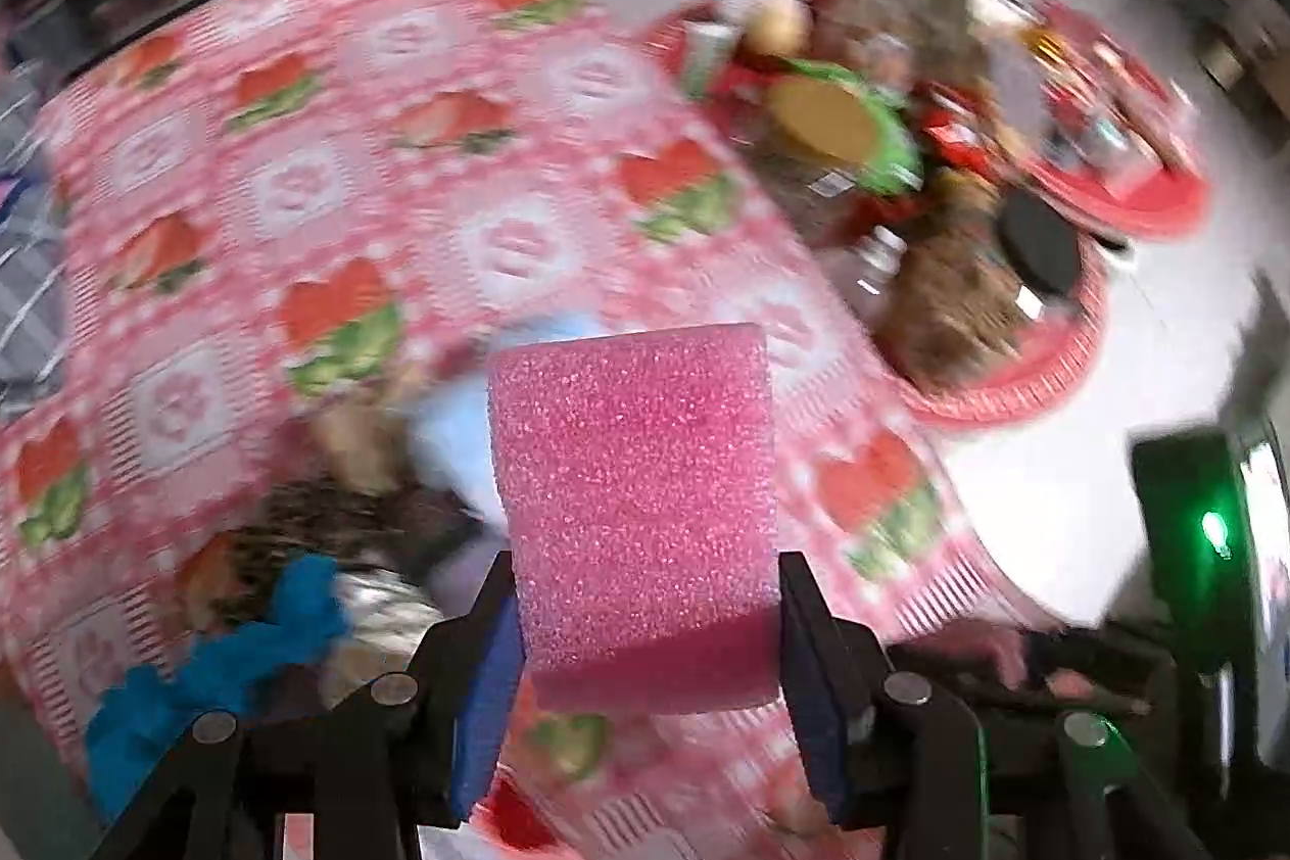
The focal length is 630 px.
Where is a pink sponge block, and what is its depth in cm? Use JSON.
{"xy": [632, 449], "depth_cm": 10.0}
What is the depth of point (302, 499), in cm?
27.6
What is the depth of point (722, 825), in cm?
28.2
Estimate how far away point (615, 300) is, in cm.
38.5
